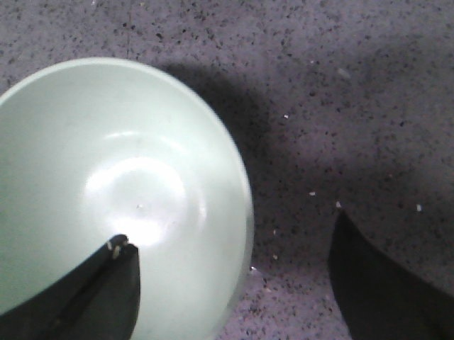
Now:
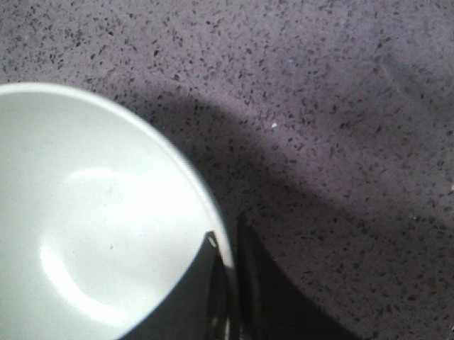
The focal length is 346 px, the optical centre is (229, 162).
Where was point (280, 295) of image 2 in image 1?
on the gripper
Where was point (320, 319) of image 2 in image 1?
on the gripper
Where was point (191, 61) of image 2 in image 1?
out of view
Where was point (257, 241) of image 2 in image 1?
on the gripper
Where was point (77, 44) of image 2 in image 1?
out of view
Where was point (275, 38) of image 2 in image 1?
out of view
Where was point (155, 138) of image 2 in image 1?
moved
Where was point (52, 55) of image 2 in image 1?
out of view
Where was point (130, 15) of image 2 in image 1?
out of view
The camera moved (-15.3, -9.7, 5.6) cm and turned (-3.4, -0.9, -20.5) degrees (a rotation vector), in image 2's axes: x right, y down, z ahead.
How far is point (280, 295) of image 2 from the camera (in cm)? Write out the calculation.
Match in image 1: it moves with the camera, so can't triangulate
Depth by eye ~ 7.8 cm
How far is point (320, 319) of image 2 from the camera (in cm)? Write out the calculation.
Match in image 1: it moves with the camera, so can't triangulate
Depth by eye ~ 6.8 cm
